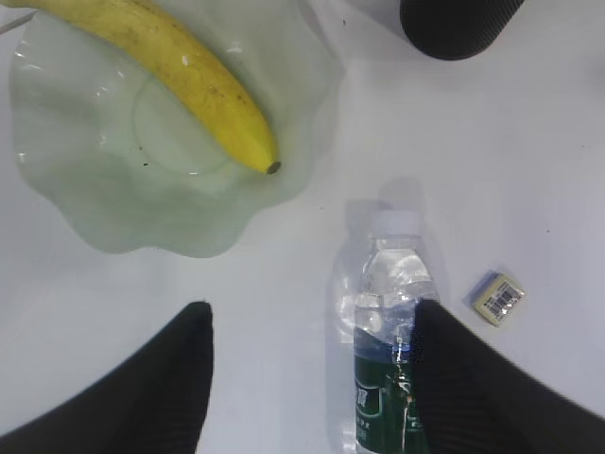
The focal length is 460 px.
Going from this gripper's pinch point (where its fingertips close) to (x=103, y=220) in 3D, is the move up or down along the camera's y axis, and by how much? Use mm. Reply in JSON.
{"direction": "up", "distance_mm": 25}

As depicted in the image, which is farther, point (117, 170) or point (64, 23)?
point (117, 170)

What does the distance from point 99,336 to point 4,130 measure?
178mm

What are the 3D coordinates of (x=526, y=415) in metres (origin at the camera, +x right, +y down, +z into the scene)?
(0.033, 0.031, 0.070)

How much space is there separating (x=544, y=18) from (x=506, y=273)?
0.194 metres

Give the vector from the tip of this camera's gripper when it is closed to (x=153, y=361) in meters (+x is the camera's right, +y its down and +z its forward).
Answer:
(-0.030, -0.004, -0.033)

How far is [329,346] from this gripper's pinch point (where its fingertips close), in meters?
0.230

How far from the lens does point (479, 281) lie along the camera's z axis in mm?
338

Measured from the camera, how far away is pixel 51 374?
35.3 centimetres

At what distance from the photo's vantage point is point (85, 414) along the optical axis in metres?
0.071

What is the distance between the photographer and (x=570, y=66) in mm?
348

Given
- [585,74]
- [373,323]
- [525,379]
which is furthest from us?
[585,74]

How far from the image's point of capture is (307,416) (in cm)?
33.7

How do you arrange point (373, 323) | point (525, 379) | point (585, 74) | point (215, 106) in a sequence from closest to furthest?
1. point (525, 379)
2. point (373, 323)
3. point (215, 106)
4. point (585, 74)

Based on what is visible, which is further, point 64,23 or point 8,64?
point 8,64

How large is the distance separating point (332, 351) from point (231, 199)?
5.34 inches

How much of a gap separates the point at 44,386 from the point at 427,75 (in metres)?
0.372

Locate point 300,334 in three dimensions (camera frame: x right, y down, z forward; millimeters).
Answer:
(-2, 90, 342)

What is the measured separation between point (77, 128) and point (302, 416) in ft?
0.870

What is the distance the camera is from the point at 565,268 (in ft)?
1.102

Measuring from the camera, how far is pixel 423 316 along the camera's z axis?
0.107m

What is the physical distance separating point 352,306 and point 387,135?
0.131 m

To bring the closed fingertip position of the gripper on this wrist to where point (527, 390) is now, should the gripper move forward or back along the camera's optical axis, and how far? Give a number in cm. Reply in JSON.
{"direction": "back", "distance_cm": 4.2}

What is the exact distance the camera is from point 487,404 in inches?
2.96

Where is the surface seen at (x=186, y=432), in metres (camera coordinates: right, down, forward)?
(-0.024, 0.046, 0.097)

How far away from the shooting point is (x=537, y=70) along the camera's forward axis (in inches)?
13.75
